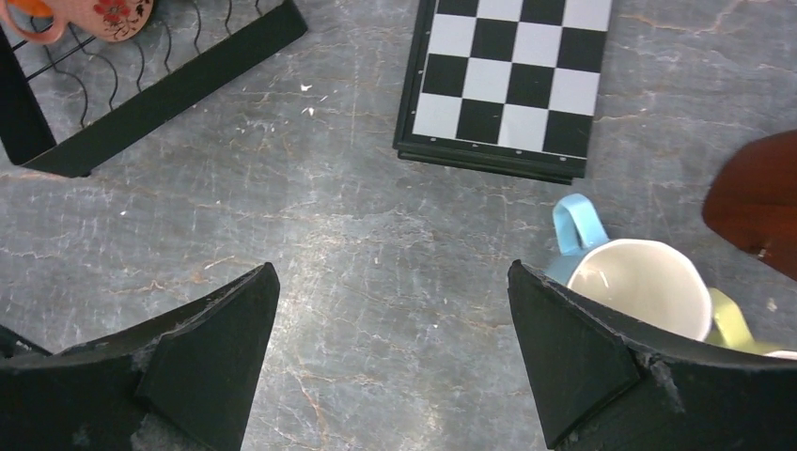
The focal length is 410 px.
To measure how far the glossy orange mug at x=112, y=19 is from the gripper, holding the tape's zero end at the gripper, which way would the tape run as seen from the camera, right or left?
left
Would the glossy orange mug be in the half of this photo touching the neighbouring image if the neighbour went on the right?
no
